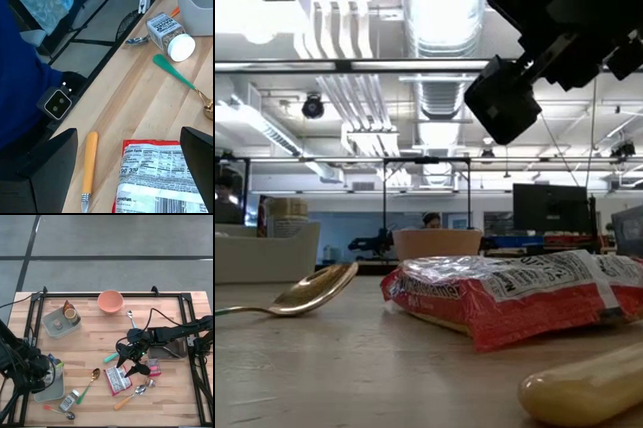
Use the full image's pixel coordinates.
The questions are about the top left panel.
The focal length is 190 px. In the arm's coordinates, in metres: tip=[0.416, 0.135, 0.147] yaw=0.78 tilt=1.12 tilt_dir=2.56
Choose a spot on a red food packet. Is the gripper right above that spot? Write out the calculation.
Red food packet: at (159, 177)
Going straight down, the gripper lands at: (173, 196)
Error right in the image: about -0.011 m
Error up in the image: about 0.022 m
Image right, in the arm's axes = (cos(yaw), sin(yaw)) = (cos(0.78), sin(0.78)) = (0.711, 0.703)
Image up, in the arm's axes = (-sin(yaw), cos(yaw)) = (-0.703, 0.711)
Move = error right * image right + error up * image up = -0.011 * (0.711, 0.703) + 0.022 * (-0.703, 0.711) = (-0.023, 0.008) m
Goal = tip + move = (0.416, 0.135) + (-0.023, 0.008) = (0.393, 0.143) m
Distance to move = sqrt((-0.023)^2 + 0.008^2) = 0.024 m
Lined up (within 0.02 m)? 0.024 >= 0.02, so no
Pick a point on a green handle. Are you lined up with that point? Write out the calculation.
Green handle: at (180, 77)
Going straight down, the gripper lands at: (173, 196)
Error right in the image: about 0.043 m
Error up in the image: about 0.181 m
Image right, in the arm's axes = (cos(yaw), sin(yaw)) = (cos(0.78), sin(0.78)) = (0.711, 0.703)
Image up, in the arm's axes = (-sin(yaw), cos(yaw)) = (-0.703, 0.711)
Move = error right * image right + error up * image up = 0.043 * (0.711, 0.703) + 0.181 * (-0.703, 0.711) = (-0.097, 0.159) m
Goal = tip + move = (0.416, 0.135) + (-0.097, 0.159) = (0.319, 0.294) m
Distance to move = sqrt((-0.097)^2 + 0.159^2) = 0.186 m
Lined up (within 0.02 m)? 0.186 >= 0.02, so no
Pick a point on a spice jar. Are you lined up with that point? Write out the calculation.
Spice jar: at (169, 34)
Going straight down, the gripper lands at: (173, 196)
Error right in the image: about 0.045 m, after correcting for the viewing angle (in raw pixels, the point is left of the landing spot)
Error up in the image: about 0.245 m
Image right, in the arm's axes = (cos(yaw), sin(yaw)) = (cos(0.78), sin(0.78)) = (0.711, 0.703)
Image up, in the arm's axes = (-sin(yaw), cos(yaw)) = (-0.703, 0.711)
Move = error right * image right + error up * image up = 0.045 * (0.711, 0.703) + 0.245 * (-0.703, 0.711) = (-0.140, 0.206) m
Goal = tip + move = (0.416, 0.135) + (-0.140, 0.206) = (0.276, 0.341) m
Distance to move = sqrt((-0.140)^2 + 0.206^2) = 0.249 m
Lined up (within 0.02 m)? 0.249 >= 0.02, so no
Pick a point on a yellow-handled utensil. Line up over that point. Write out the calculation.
Yellow-handled utensil: at (87, 165)
Going straight down, the gripper lands at: (173, 196)
Error right in the image: about -0.113 m
Error up in the image: about 0.058 m
Image right, in the arm's axes = (cos(yaw), sin(yaw)) = (cos(0.78), sin(0.78)) = (0.711, 0.703)
Image up, in the arm's axes = (-sin(yaw), cos(yaw)) = (-0.703, 0.711)
Move = error right * image right + error up * image up = -0.113 * (0.711, 0.703) + 0.058 * (-0.703, 0.711) = (-0.121, -0.038) m
Goal = tip + move = (0.416, 0.135) + (-0.121, -0.038) = (0.295, 0.097) m
Distance to move = sqrt((-0.121)^2 + (-0.038)^2) = 0.127 m
Lined up before the move (within 0.02 m)? 0.127 >= 0.02, so no
